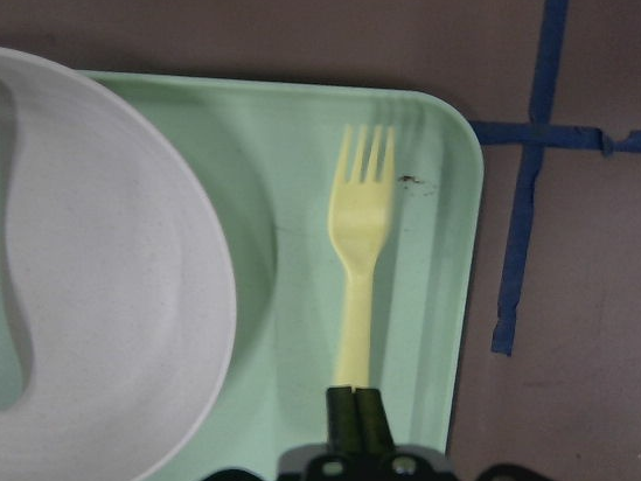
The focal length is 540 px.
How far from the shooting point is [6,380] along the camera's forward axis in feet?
0.821

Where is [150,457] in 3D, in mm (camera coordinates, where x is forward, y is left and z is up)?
(244, 76, -97)

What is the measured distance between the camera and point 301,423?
10.41 inches

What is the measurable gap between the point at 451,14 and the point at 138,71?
0.133 m

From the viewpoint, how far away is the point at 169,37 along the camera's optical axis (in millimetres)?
221

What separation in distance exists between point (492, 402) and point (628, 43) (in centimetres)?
17.4

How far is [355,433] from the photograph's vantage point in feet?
0.437

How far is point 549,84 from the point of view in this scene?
230 millimetres

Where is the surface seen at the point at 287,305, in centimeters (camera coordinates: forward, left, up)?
(24.9, 1.5, -3.0)

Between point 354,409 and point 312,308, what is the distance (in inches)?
4.17

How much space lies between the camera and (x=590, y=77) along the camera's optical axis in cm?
23.0

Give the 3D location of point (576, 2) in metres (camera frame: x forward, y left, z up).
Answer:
(0.222, -0.107, 0.099)

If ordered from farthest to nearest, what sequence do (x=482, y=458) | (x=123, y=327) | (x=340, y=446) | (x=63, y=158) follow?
1. (x=482, y=458)
2. (x=123, y=327)
3. (x=63, y=158)
4. (x=340, y=446)

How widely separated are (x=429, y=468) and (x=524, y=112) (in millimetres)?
170

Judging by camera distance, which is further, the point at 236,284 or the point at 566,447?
the point at 566,447

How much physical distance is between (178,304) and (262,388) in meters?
0.058

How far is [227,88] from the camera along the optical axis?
0.224 metres

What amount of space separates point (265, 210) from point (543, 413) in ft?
0.557

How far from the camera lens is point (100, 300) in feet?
0.792

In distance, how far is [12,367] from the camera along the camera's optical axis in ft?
0.812

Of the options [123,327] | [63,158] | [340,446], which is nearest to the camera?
[340,446]

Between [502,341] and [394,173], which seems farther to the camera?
[502,341]
